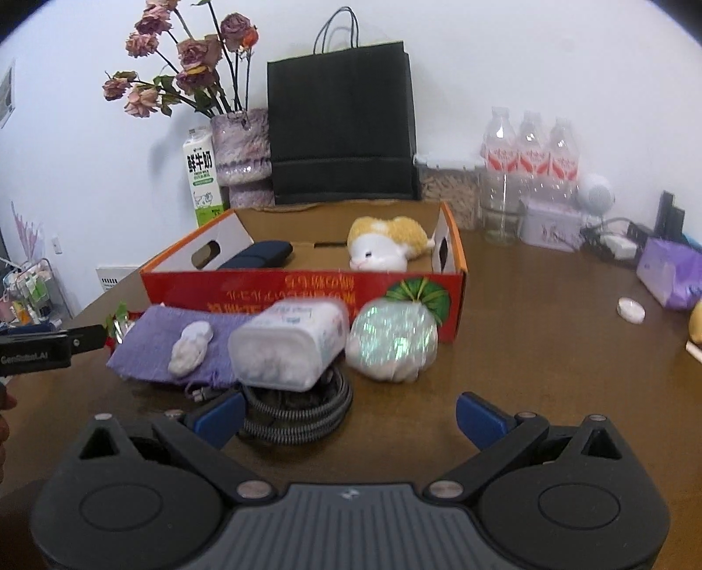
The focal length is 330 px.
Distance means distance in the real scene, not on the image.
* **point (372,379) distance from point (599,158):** 63.2 cm
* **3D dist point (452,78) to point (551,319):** 47.9 cm
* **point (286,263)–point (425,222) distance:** 20.8 cm
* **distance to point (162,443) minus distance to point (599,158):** -38.1 cm
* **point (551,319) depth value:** 30.4 cm
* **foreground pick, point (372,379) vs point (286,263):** point (372,379)
